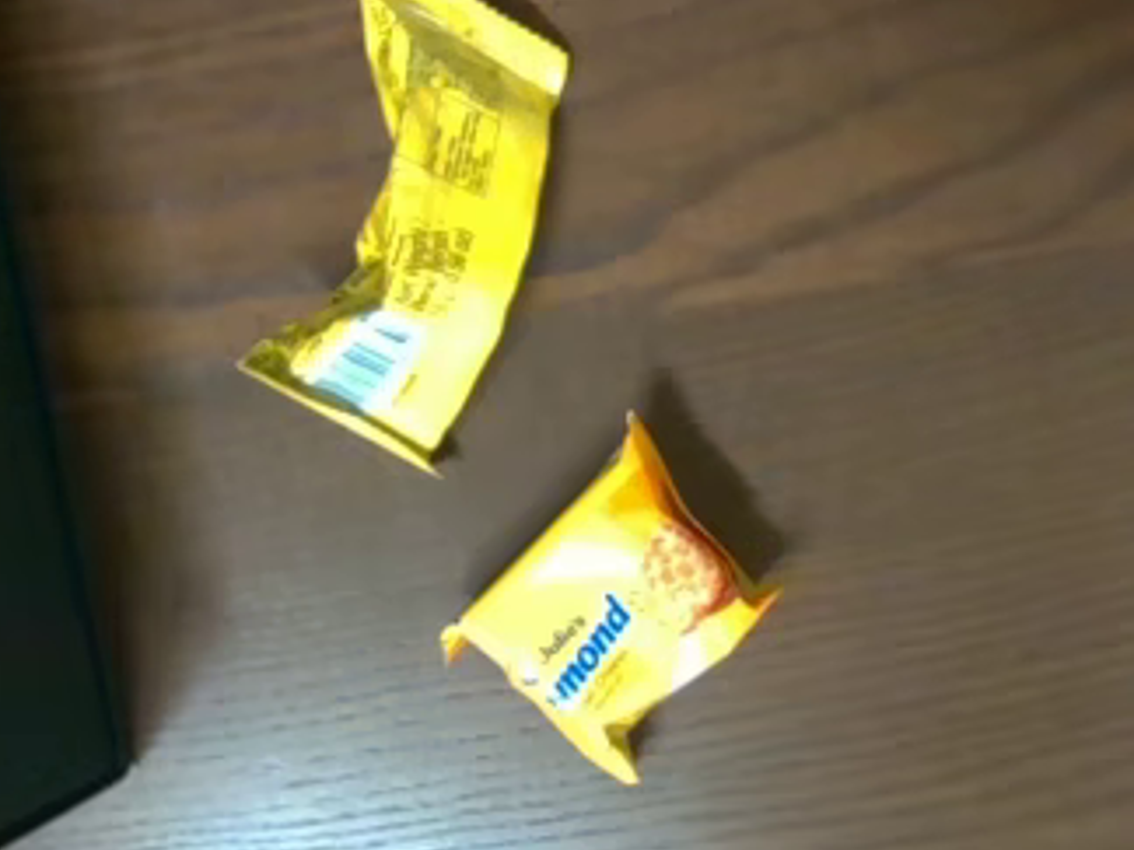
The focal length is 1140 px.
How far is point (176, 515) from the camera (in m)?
0.30
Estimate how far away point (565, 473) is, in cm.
29.8
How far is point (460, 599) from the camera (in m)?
0.30
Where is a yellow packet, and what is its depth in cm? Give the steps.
Location: (621, 606)
Endpoints: (539, 708), (696, 524)
Apparent size = sqrt((696 - 539)^2 + (708 - 524)^2) = 242 px
Physical size: about 5.9 cm
Depth = focal length * physical size / apparent size = 1140 * 5.9 / 242 = 27.8 cm
